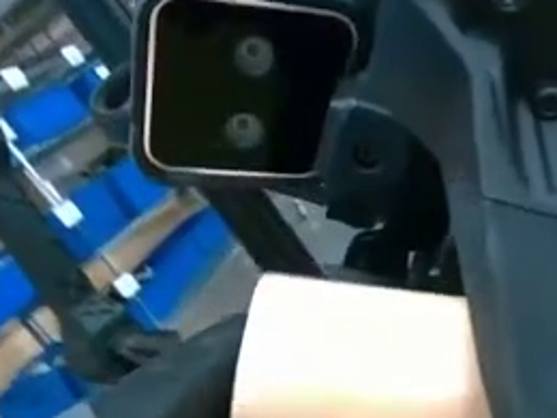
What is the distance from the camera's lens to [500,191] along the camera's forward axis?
0.092 m

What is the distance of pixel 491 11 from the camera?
0.100 m

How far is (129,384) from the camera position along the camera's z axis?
8.3cm

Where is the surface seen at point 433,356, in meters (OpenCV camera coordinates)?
(0.020, 0.019, 0.088)

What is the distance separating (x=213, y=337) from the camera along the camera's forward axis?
9.8cm

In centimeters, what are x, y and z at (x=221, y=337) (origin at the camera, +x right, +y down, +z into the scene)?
(-0.7, 1.8, 9.8)

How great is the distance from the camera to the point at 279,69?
15.1 centimetres

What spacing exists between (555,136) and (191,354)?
0.196 ft

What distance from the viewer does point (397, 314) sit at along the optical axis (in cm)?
9.4

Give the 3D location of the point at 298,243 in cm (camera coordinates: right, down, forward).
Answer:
(2.0, 3.0, 60.4)

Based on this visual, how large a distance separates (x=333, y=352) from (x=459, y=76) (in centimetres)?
4.4

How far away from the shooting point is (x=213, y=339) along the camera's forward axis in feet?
0.318

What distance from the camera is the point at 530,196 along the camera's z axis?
3.64 inches

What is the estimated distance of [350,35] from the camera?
0.146m

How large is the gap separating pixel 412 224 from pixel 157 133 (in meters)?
0.058
